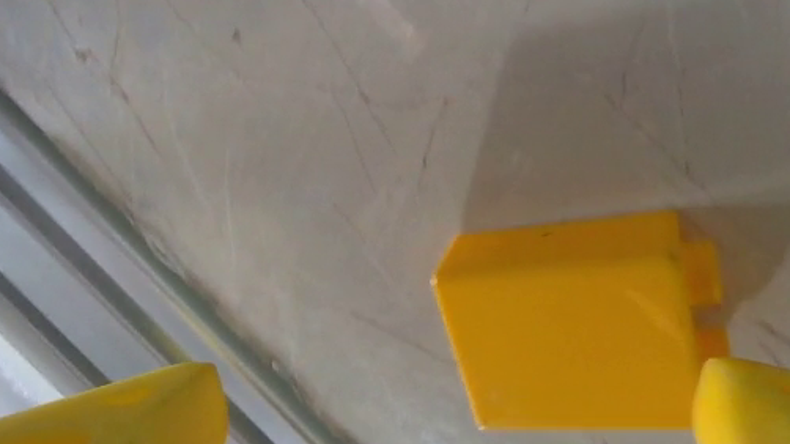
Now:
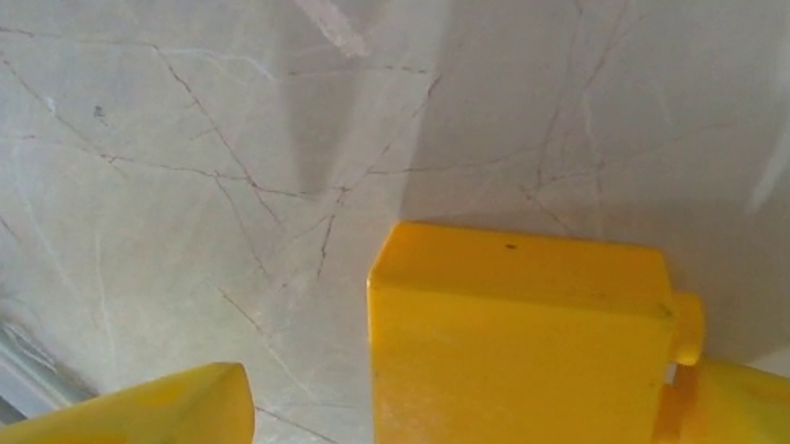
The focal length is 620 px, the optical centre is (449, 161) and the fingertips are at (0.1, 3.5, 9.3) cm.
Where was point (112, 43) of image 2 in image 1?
out of view
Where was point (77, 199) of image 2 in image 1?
[213, 116]
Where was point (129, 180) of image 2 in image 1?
[258, 97]
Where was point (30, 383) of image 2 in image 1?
[158, 289]
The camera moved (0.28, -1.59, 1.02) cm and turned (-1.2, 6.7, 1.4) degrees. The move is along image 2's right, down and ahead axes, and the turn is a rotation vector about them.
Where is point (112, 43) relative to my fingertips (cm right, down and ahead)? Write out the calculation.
Same point in image 1: out of view, so can't triangulate
Estimated depth ~ 9.0 cm
Right of the camera = (x - centre x) * depth / focal length = (112 - 449) * 9.0 / 620 = -4.9 cm
Down from the camera = (y - centre y) * depth / focal length = (43 - 161) * 9.0 / 620 = -1.7 cm
From the fingertips = (right, down, depth) - fingertips = (-4.9, -1.7, 9.0) - (0.1, 3.5, 9.3) = (-5.0, -5.2, -0.3) cm
Between the fingers? no
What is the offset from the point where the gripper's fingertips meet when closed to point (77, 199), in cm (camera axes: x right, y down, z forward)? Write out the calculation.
Same point in image 1: (213, 116)
Lens distortion: small
Corrected for the turn = (213, 116) rotated by (1.2, -6.7, -1.4) degrees = (124, 107)
Disparity in y = 107 - 199 = -92 px
Pixels from centre = 107 - 161 = -54 px
Depth = (focal length * move down - pixels from centre * move ahead) / disparity = (620 * (-1.59) - (-54) * 1.02) / (-92) = (-985.8 - (-55.08)) / (-92) = -930.72 / (-92) = 10.1 cm
Right of the camera = (x - centre x) * depth / focal length = (77 - 449) * 10.1 / 620 = -6.1 cm
Down from the camera = (y - centre y) * depth / focal length = (199 - 161) * 10.1 / 620 = 0.6 cm
From the fingertips = (right, down, depth) - fingertips = (-6.1, 0.6, 10.1) - (0.1, 3.5, 9.3) = (-6.2, -2.9, 0.8) cm
Between the fingers? no
